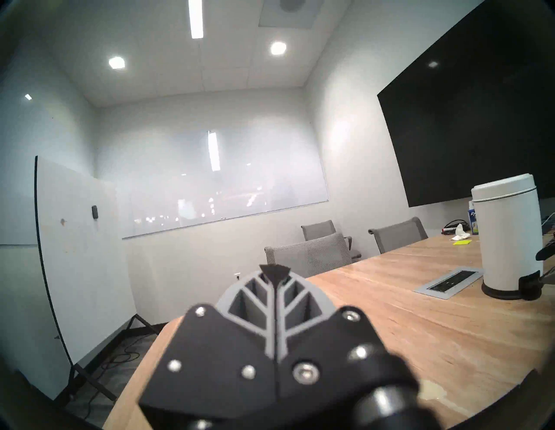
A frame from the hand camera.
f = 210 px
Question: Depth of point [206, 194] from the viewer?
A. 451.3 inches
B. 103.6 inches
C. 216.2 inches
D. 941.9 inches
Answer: B

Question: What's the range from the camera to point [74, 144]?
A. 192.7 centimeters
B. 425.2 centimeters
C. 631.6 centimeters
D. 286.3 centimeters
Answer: A

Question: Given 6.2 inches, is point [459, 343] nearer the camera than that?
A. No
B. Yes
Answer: A

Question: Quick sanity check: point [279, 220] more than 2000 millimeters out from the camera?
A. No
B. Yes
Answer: B

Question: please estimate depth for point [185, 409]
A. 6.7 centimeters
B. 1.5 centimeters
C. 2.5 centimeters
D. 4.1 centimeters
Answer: D

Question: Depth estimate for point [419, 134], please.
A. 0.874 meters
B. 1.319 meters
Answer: B

